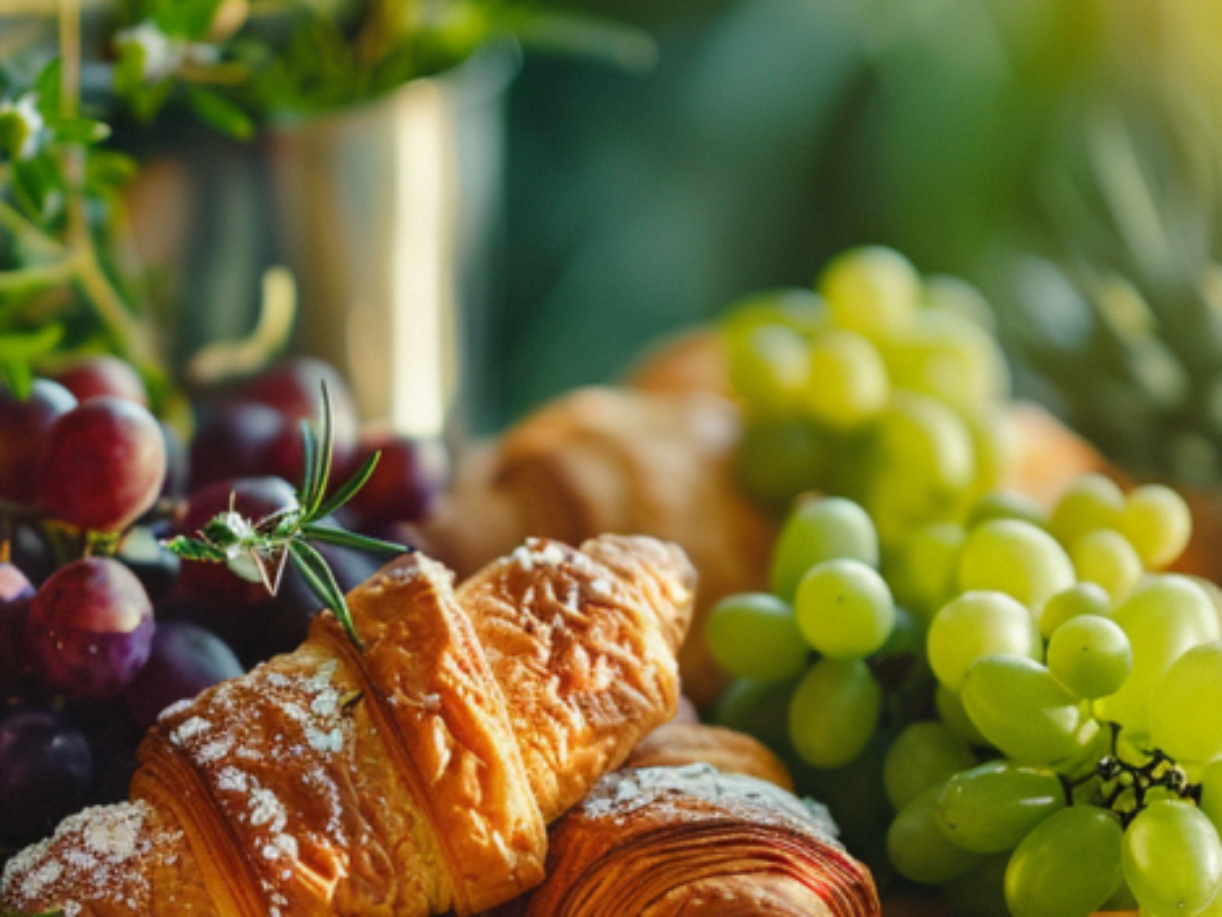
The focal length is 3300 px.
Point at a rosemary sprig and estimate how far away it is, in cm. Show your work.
Pixel: (296, 531)
Edge pixels: (236, 573), (377, 463)
Size in the image = √((377 − 236)² + (573 − 463)²) = 179 px
Actual size ≈ 3.2 cm
Depth = focal length × actual size ÷ size in the image = 3300 × 3.2 ÷ 179 = 59.0 cm
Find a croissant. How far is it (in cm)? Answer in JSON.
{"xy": [377, 758], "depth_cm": 59.6}
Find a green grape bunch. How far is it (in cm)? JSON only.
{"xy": [1037, 711], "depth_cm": 61.2}
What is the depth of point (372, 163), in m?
0.806
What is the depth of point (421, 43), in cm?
81.7
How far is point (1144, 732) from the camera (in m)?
0.619
